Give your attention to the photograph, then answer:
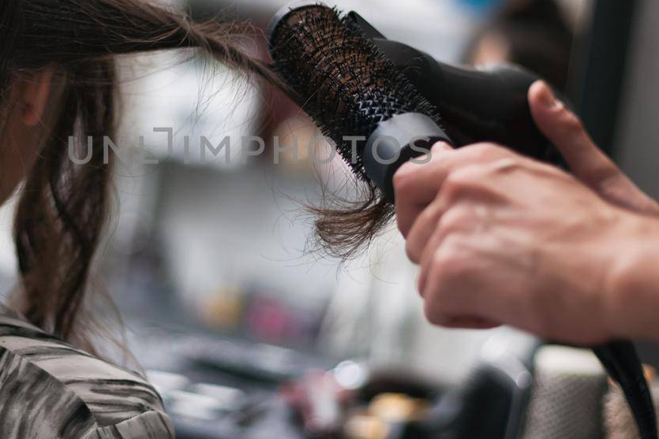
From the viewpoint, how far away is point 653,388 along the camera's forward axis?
3.71 feet

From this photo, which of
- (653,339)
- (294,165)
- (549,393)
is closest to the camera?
(653,339)

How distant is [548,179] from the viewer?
0.45 meters

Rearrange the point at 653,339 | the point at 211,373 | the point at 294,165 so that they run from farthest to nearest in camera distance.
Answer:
the point at 294,165
the point at 211,373
the point at 653,339

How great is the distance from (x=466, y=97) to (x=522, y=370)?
56 cm

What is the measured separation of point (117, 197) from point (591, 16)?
0.75 m

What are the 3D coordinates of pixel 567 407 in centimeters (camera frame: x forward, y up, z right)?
(115, -20, 26)

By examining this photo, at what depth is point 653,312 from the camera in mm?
394

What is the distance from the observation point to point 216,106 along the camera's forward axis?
2.15 meters

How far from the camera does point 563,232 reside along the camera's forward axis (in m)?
0.42

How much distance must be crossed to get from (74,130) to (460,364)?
48.1 inches

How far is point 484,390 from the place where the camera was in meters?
1.16

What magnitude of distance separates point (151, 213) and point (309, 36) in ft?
5.53

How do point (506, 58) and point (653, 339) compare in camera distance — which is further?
point (506, 58)

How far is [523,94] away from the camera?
68cm

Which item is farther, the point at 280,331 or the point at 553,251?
the point at 280,331

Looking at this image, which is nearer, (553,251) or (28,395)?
(553,251)

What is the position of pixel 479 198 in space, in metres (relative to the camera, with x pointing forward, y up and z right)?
(0.45, 0.01, 0.06)

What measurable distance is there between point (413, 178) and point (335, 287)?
1.63 m

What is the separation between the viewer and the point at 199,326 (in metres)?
2.21

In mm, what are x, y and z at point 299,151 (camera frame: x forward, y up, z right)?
(2101, 140, -62)

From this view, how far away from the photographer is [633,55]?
1.44 metres

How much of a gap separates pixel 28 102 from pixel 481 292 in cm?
38
